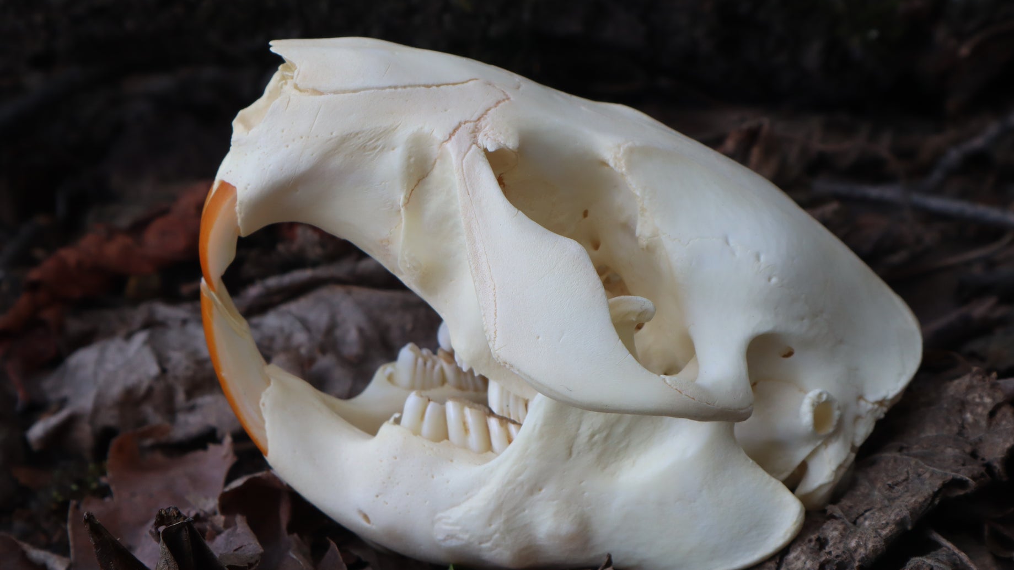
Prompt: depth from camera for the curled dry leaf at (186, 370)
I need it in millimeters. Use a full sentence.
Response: Along the camera's viewing axis, the curled dry leaf at (186, 370) is 221 millimeters out.

